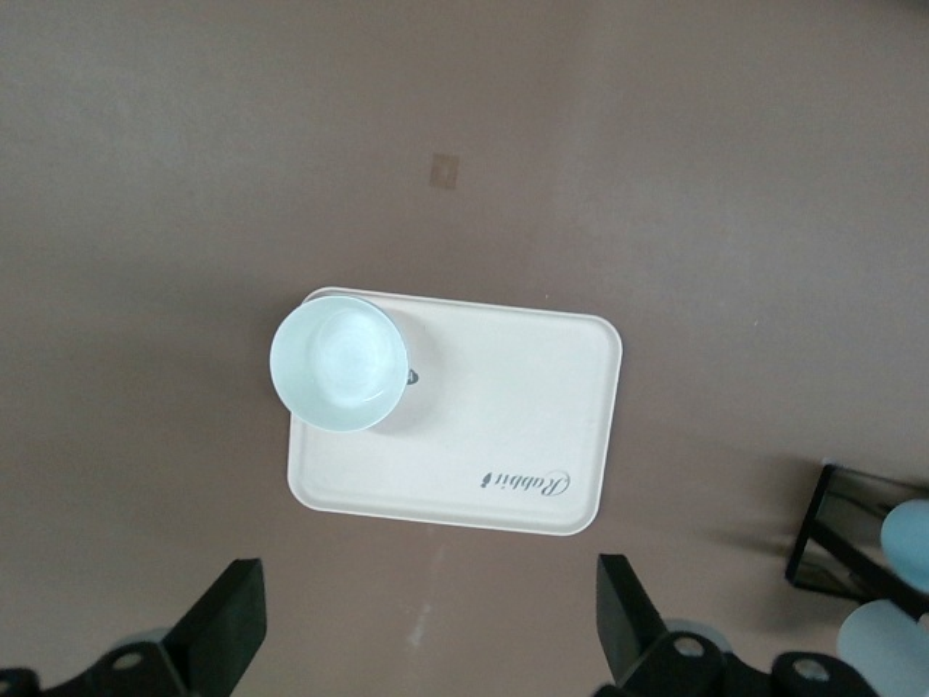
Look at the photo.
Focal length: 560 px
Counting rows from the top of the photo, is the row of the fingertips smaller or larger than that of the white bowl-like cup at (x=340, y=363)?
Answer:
larger
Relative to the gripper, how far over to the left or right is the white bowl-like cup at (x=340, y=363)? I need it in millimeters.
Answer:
left: 109 mm
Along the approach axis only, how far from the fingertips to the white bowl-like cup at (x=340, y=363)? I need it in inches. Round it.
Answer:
approximately 14 in
